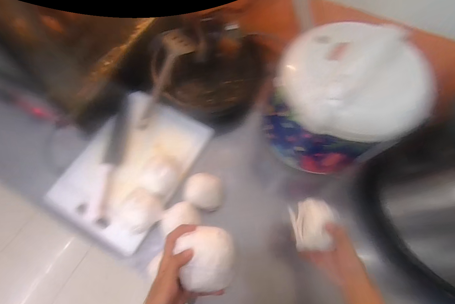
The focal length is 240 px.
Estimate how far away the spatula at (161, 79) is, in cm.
61.4
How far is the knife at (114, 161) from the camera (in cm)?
57.9
